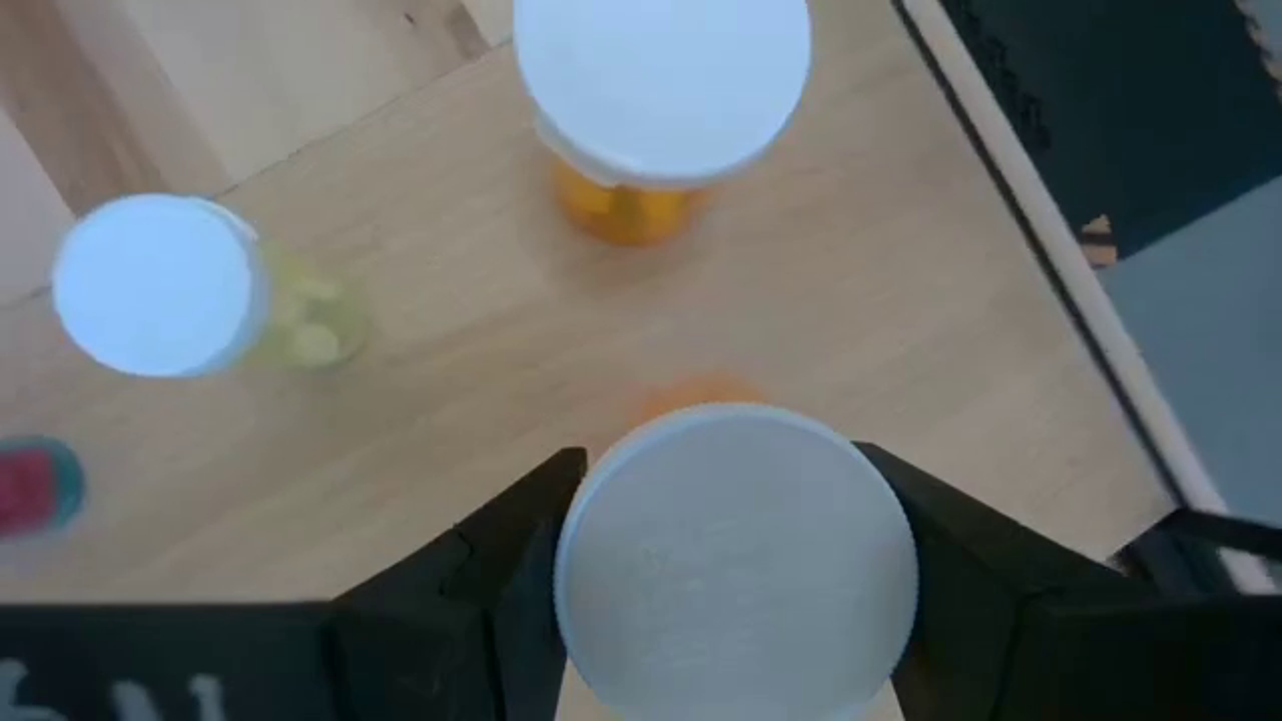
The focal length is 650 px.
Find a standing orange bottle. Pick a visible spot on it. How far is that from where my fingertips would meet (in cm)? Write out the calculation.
Where the fingertips would meet: at (715, 473), depth ≈ 10.9 cm
Standing orange bottle: at (660, 101), depth ≈ 10.3 cm
Ahead = object depth - fingertip depth = 10.3 - 10.9 = -0.6 cm
Right of the fingertips ≈ -0.9 cm
Down from the fingertips ≈ -6.0 cm
Total distance = √(ahead² + right² + down²) = √((-0.6)² + (-0.9)² + (-6.0)²) = 6.1 cm
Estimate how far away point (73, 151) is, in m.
0.196
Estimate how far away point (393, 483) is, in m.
0.159
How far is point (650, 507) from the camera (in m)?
0.086
